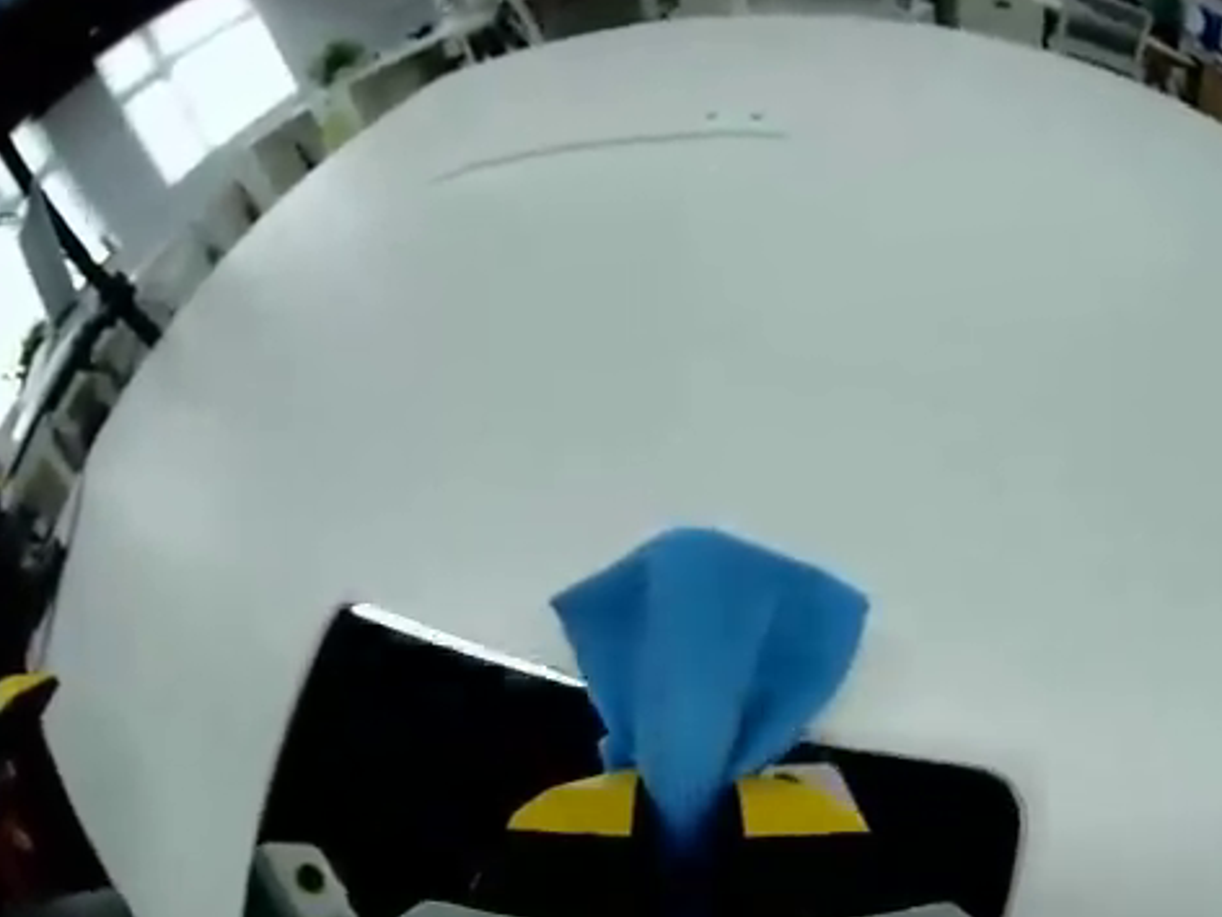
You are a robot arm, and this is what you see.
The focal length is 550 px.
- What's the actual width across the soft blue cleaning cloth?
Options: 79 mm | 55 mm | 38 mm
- 55 mm
